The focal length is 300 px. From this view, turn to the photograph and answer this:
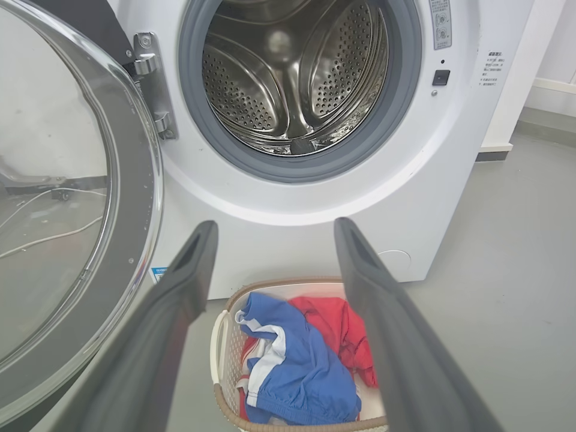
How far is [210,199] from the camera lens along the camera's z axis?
19.88 inches

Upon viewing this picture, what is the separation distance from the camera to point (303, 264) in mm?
615

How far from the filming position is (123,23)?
1.140 ft

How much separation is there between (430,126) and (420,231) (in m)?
0.219

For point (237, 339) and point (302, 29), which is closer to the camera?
point (237, 339)

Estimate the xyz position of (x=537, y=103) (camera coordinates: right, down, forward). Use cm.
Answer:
(136.6, -61.7, 154.0)

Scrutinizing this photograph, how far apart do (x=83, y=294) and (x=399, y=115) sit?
0.480 m

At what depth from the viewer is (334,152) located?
0.507 meters

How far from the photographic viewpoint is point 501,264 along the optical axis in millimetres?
774

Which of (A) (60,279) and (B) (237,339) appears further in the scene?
(B) (237,339)

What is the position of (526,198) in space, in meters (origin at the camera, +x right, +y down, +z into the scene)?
(0.835, -0.062, 1.005)

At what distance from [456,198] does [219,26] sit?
62.9 cm

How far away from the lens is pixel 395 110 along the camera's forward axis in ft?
1.481

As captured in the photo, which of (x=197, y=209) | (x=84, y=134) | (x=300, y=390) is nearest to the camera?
(x=84, y=134)

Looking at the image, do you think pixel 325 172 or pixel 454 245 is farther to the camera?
pixel 454 245

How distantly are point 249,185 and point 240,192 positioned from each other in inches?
0.86

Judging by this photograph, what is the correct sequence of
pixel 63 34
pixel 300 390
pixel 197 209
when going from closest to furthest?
pixel 63 34 → pixel 300 390 → pixel 197 209

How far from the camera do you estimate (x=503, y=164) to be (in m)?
1.188

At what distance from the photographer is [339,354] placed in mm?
505

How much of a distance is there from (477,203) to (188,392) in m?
1.010

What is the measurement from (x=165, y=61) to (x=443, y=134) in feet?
1.405

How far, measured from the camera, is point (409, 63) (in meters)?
0.408

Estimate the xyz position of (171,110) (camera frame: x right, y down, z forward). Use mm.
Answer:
(-168, -152, 419)
